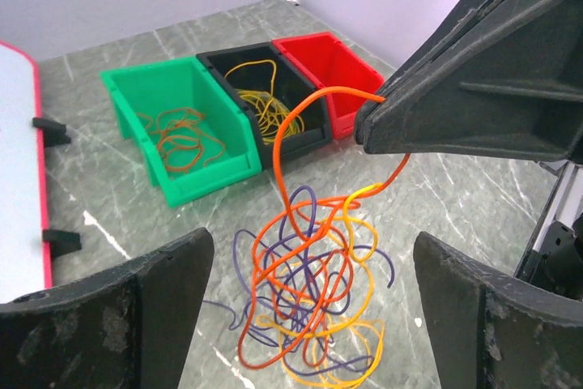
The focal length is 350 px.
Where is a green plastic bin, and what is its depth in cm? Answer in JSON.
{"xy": [154, 88], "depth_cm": 45.5}
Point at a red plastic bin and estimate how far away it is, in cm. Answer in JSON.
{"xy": [330, 65], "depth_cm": 61.2}
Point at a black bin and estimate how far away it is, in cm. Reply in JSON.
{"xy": [249, 79], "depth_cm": 53.8}
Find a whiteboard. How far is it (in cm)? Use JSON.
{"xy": [15, 216], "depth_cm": 32.3}
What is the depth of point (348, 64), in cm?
58.0
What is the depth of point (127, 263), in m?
0.104
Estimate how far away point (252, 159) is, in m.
0.431
